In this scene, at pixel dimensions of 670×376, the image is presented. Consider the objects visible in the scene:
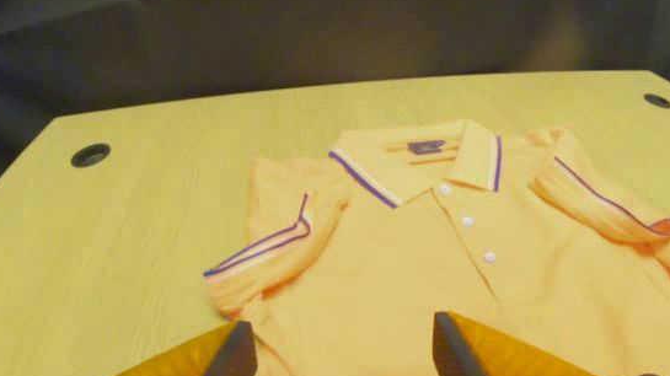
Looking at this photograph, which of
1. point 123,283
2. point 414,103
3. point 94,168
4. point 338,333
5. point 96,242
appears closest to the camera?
point 338,333

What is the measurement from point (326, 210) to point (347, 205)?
4.1 cm

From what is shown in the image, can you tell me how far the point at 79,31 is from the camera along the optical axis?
49.3 cm

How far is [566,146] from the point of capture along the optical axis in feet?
1.137

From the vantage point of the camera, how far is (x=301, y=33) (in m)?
0.537

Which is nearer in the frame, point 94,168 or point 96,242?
point 96,242

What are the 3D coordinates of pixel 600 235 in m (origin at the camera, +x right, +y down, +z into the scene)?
(0.222, 0.052, 0.275)

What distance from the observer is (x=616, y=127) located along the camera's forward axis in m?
0.431

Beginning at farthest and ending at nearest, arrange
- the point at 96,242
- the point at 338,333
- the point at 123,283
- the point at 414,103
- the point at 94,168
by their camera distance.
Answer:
1. the point at 414,103
2. the point at 94,168
3. the point at 96,242
4. the point at 123,283
5. the point at 338,333

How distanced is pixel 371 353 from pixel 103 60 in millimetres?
610

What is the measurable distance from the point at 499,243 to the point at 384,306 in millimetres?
108

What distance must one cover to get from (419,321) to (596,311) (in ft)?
0.421

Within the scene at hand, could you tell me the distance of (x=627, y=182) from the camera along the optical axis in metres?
0.336

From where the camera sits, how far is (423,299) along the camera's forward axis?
25.4cm

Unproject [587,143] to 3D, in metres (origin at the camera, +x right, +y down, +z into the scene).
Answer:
(0.304, -0.053, 0.403)

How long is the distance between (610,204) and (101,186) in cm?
49.8

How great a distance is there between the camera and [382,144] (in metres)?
0.403

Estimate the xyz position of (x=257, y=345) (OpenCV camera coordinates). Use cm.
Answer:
(-4.8, 11.3, 22.5)

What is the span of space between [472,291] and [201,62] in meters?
0.519

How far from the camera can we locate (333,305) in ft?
0.830

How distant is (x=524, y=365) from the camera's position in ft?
0.329

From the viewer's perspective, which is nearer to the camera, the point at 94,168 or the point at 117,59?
the point at 94,168

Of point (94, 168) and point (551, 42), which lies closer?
point (94, 168)
